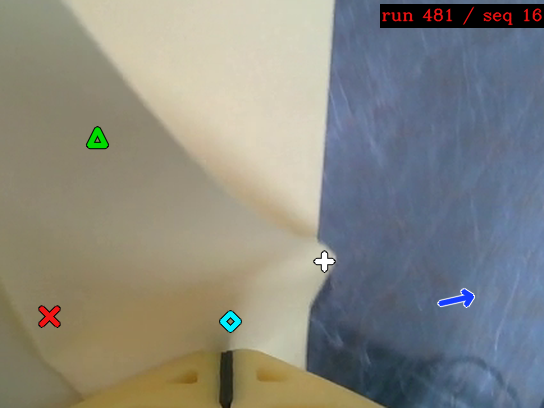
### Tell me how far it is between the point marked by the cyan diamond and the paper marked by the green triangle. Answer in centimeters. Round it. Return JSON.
{"answer_cm": 5}

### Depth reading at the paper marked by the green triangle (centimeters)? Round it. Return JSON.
{"answer_cm": 7}

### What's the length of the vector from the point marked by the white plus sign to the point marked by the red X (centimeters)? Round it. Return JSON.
{"answer_cm": 7}

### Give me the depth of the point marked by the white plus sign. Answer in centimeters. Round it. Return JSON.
{"answer_cm": 12}

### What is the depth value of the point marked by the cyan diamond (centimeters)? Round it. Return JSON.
{"answer_cm": 10}

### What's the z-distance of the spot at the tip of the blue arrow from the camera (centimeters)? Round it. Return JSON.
{"answer_cm": 20}

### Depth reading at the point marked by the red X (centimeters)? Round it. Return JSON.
{"answer_cm": 7}

